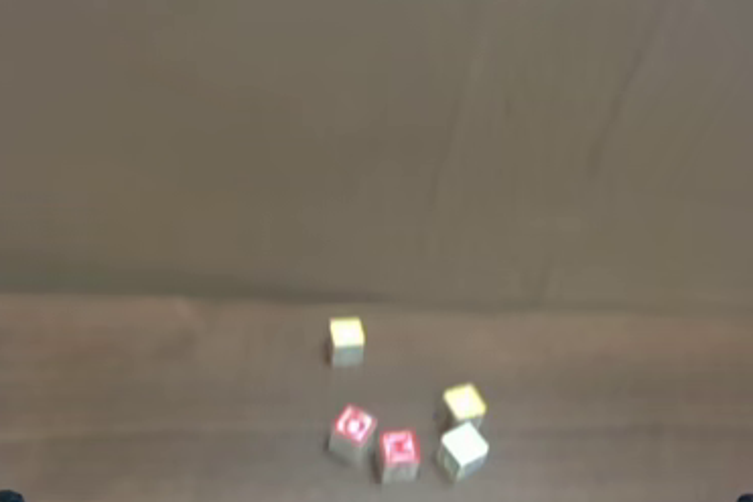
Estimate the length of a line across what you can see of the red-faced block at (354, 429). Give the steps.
Actual span ≈ 4.6 cm
Edge pixels: (344, 461), (362, 409)
Span in pixels = √((362 − 344)² + (461 − 409)²) = 55 px
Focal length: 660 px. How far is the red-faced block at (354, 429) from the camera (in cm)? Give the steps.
Distance from the camera = focal length × actual span / span in pixels = 660 × 4.6 / 55 = 55.2 cm
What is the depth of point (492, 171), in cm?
60.4
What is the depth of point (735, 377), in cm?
69.5
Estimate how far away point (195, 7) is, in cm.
48.7
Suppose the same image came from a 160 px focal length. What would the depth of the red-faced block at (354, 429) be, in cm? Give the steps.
Distance from the camera = focal length × actual span / span in pixels = 160 × 4.6 / 55 = 13.4 cm
